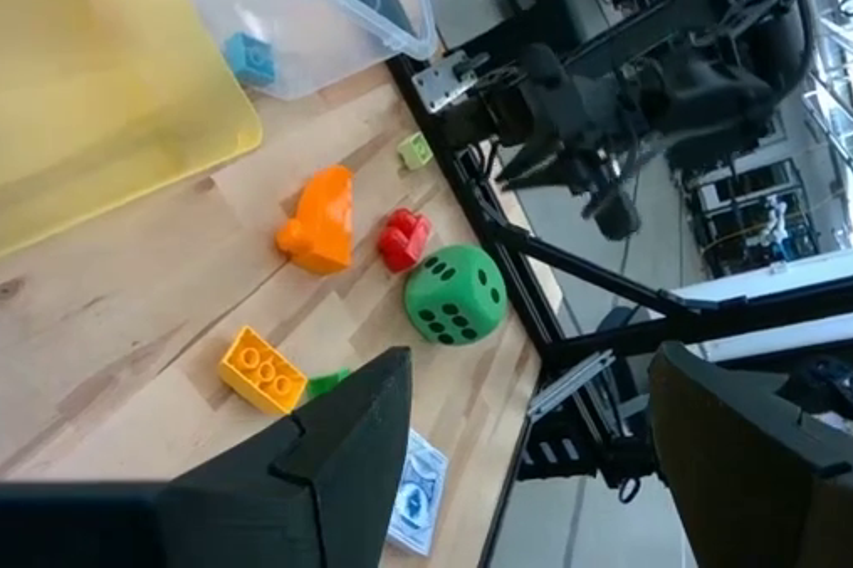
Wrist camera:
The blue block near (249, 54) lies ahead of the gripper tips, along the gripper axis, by 364 millimeters.
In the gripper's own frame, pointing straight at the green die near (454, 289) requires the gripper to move down.
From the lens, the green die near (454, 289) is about 525 millimeters away.
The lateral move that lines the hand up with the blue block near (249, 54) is 194 millimeters to the left.
